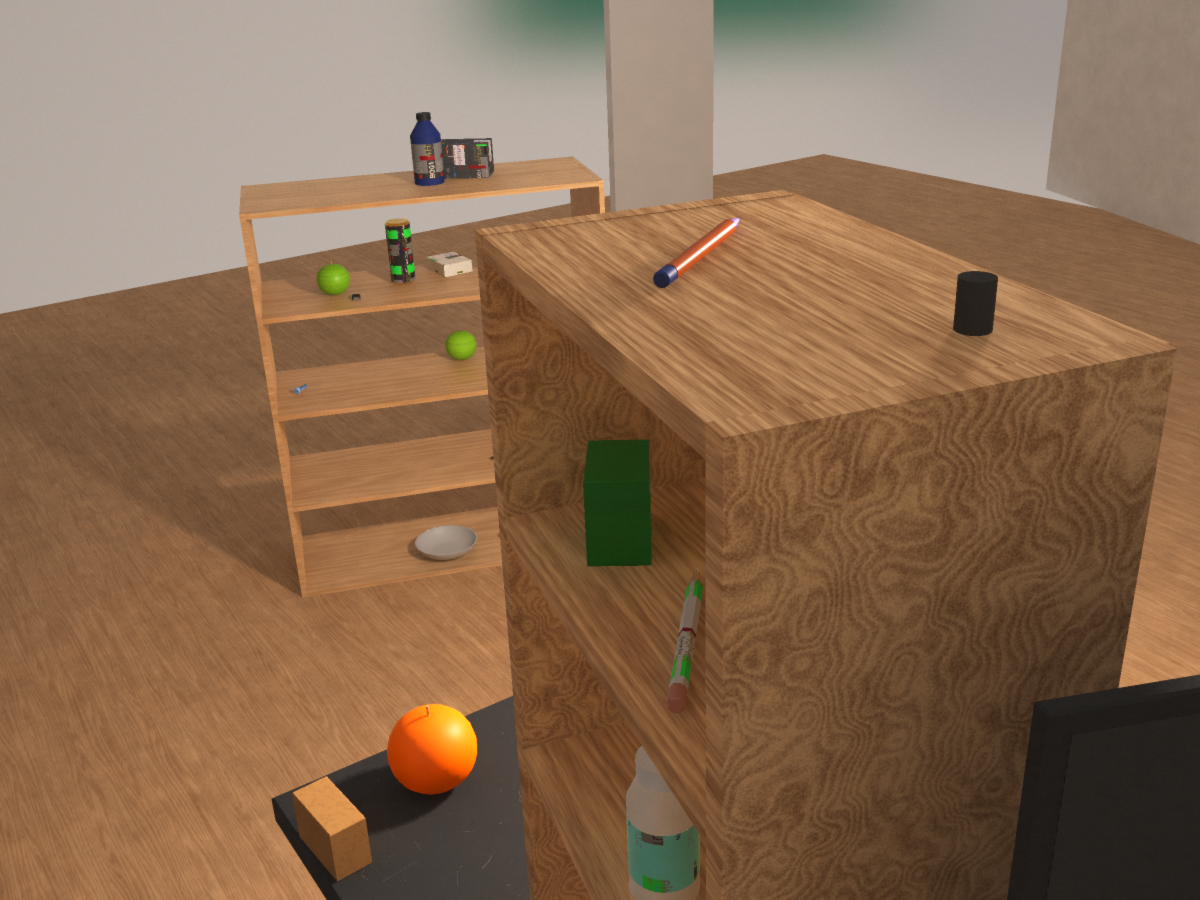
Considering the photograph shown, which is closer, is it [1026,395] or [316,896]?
[1026,395]

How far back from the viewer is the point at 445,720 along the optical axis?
108.6cm

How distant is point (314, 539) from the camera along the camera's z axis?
291.7 cm

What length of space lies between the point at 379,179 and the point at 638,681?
7.060 feet

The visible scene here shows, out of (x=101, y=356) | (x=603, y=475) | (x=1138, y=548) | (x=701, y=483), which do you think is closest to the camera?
(x=1138, y=548)

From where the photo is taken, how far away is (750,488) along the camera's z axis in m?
0.438

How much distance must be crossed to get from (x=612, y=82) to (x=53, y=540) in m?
2.160

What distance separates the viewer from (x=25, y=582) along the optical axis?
9.193ft

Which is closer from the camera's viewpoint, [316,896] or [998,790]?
[998,790]

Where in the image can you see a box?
(332, 828)

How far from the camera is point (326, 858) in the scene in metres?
1.016

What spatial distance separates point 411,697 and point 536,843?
1.500 metres

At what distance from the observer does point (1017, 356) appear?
488 millimetres

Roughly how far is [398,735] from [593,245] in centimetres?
58.4

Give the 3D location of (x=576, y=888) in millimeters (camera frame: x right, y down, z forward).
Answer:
(-18, 334, 918)

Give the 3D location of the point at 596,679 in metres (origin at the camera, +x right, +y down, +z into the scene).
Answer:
(-0.002, 0.161, 0.848)

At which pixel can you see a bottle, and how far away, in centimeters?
[659, 839], 68.6 centimeters

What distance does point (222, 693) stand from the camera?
2376mm

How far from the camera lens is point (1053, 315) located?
53.2 cm
